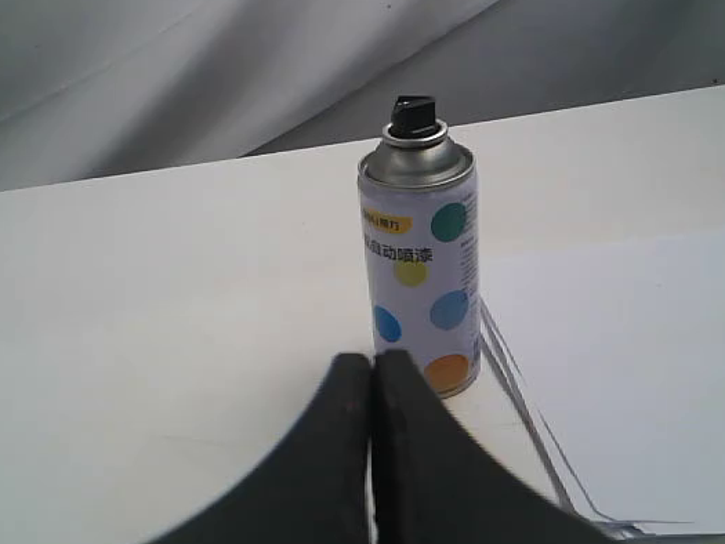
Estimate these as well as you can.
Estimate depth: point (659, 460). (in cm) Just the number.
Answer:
32.8
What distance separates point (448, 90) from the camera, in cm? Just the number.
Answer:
91.3
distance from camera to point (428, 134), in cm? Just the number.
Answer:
31.1
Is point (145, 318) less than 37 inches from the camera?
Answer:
Yes.
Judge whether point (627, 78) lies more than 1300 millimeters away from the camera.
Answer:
No.
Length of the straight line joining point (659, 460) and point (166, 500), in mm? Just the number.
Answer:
238
